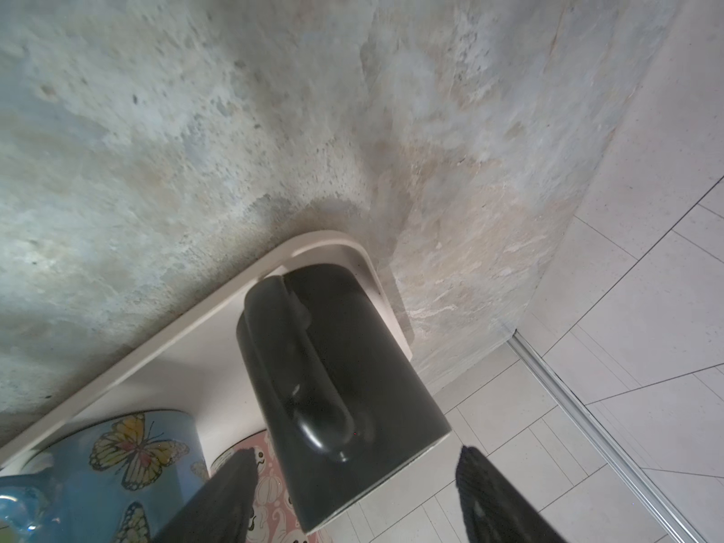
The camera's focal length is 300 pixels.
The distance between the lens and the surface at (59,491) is 5 inches.
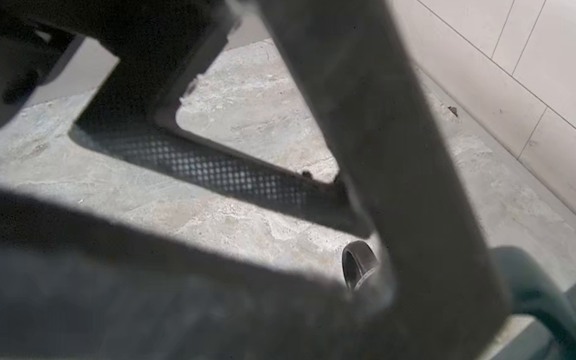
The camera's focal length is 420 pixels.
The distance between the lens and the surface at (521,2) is 18 inches.
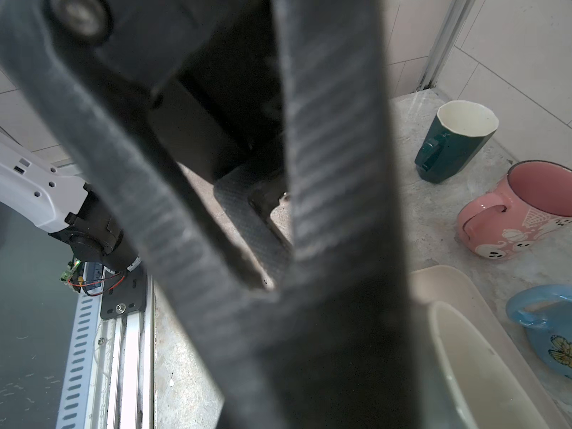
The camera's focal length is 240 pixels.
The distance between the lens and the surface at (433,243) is 17 inches.
